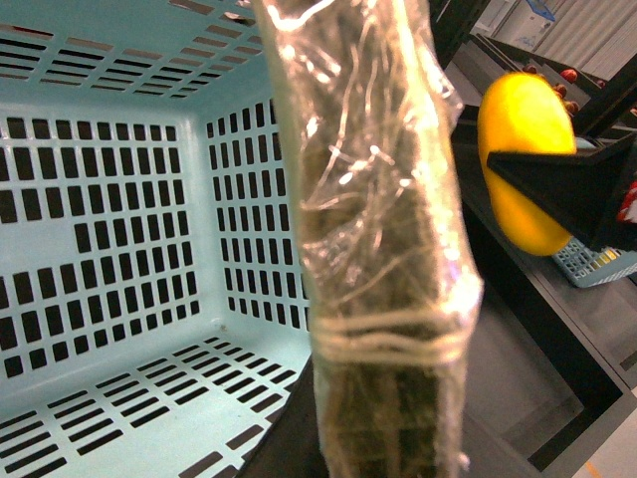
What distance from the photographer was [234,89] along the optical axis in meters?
0.274

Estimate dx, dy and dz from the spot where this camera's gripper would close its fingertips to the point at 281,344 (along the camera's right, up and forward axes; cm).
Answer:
(-3.9, -5.8, 20.3)

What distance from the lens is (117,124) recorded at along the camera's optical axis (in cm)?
27.9

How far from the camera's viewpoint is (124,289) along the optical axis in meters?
0.302

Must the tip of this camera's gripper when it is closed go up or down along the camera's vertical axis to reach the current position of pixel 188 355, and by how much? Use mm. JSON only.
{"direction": "down", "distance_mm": 68}

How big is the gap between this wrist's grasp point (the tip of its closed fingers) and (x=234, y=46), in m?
0.195

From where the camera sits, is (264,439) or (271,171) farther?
(271,171)

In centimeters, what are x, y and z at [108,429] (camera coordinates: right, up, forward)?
(-12.3, -10.9, 23.1)

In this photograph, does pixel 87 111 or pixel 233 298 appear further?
pixel 233 298

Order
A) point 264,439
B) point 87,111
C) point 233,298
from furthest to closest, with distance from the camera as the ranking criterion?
point 233,298, point 87,111, point 264,439

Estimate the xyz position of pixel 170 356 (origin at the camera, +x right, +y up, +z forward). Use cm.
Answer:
(-11.5, -8.7, 30.9)

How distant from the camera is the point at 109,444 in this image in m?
0.220

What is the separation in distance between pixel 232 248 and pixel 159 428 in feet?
0.466

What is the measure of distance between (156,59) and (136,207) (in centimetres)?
11.5

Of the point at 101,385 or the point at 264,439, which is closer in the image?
the point at 264,439

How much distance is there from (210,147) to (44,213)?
4.95 inches

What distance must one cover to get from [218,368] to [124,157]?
168 millimetres

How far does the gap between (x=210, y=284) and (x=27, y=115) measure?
0.583 ft

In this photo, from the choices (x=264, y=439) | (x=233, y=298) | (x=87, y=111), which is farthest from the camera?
(x=233, y=298)

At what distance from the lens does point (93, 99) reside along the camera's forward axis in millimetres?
259

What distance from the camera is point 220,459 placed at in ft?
0.712

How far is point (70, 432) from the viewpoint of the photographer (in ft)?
0.753

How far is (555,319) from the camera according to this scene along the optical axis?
2.578 ft

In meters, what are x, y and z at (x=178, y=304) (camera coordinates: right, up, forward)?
(-0.117, -0.050, 0.332)

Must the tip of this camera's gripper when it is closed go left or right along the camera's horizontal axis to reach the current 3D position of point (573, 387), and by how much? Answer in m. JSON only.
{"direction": "right", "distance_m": 0.490}

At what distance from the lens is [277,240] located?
28.9cm

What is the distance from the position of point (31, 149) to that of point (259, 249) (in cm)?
16.2
